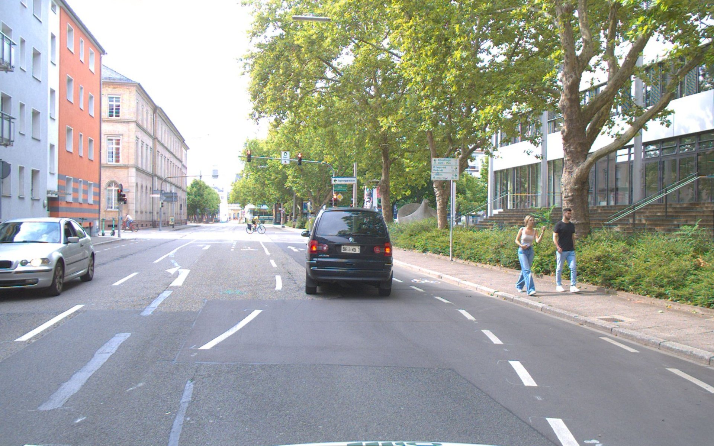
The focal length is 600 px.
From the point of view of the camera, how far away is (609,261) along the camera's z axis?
13480 millimetres

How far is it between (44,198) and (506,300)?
86.1ft

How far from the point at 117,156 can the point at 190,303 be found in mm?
52601

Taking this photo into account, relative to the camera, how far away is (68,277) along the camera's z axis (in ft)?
39.0

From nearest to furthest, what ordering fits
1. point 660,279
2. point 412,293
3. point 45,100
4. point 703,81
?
point 660,279 → point 412,293 → point 703,81 → point 45,100

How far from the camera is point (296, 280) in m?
14.9

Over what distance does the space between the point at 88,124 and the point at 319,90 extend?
15.0 metres

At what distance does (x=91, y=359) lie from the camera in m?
6.31

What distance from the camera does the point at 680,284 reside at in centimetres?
1105

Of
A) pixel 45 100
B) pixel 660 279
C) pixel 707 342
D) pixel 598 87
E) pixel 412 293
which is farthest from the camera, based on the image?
pixel 45 100

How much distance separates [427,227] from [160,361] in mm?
22325

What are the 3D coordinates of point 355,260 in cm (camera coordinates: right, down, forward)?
(-14, 74, 1137)

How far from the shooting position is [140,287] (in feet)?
41.5

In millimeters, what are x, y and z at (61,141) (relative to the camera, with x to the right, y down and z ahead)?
(-16512, -4050, 32919)

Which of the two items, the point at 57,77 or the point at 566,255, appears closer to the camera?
the point at 566,255

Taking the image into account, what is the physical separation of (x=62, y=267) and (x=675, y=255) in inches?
474

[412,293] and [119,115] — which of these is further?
[119,115]

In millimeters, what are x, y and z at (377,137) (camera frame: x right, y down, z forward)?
(756, -4160, 31908)

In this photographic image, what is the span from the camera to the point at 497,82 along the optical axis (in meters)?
17.3

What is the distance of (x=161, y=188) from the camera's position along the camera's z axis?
76.4m

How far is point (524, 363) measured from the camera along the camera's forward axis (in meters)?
6.66

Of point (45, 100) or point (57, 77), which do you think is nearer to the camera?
point (45, 100)

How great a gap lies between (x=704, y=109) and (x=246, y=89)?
910 inches
